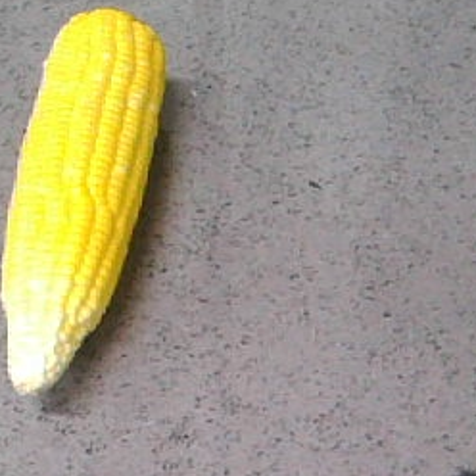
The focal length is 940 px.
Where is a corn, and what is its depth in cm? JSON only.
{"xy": [87, 148], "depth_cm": 35.2}
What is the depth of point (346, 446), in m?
0.32
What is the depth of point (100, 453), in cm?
32.1
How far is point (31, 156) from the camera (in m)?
0.35
